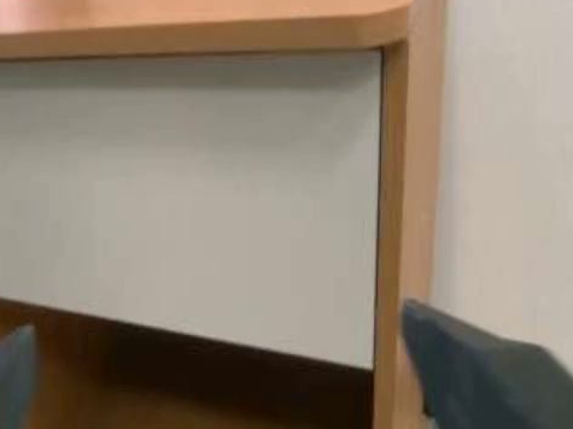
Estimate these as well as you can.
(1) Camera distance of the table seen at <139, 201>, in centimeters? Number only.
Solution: 40.4
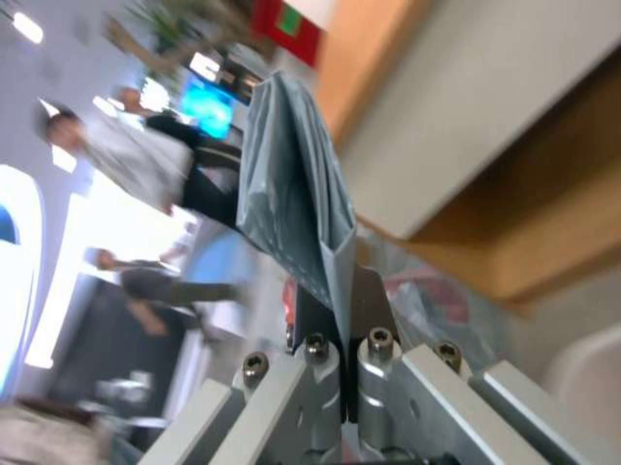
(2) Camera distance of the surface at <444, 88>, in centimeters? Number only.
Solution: 31.6
